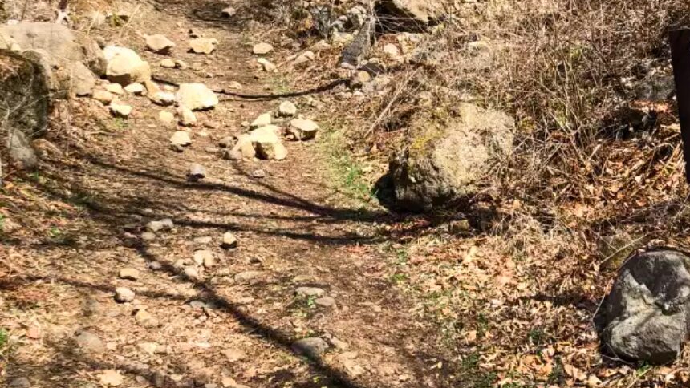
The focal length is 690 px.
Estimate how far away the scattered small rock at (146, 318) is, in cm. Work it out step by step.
Endpoints: (136, 310), (157, 326)
Physical size ~ 15.9 cm
Apparent size = sqrt((157 - 136)**2 + (326 - 310)**2) = 26 px
Depth = focal length * physical size / apparent size = 690 * 15.9 / 26 = 422.0 cm
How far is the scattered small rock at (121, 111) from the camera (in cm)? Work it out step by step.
Endpoints: (107, 106), (132, 113)
Physical size ~ 27.6 cm
Apparent size = sqrt((132 - 107)**2 + (113 - 106)**2) = 26 px
Depth = focal length * physical size / apparent size = 690 * 27.6 / 26 = 732.5 cm
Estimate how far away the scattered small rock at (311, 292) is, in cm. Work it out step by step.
Endpoints: (295, 291), (324, 292)
Physical size ~ 20.1 cm
Apparent size = sqrt((324 - 295)**2 + (292 - 291)**2) = 29 px
Depth = focal length * physical size / apparent size = 690 * 20.1 / 29 = 478.2 cm
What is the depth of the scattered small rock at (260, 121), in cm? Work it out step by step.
Endpoints: (249, 124), (271, 118)
Physical size ~ 27.3 cm
Apparent size = sqrt((271 - 249)**2 + (124 - 118)**2) = 23 px
Depth = focal length * physical size / apparent size = 690 * 27.3 / 23 = 819.0 cm
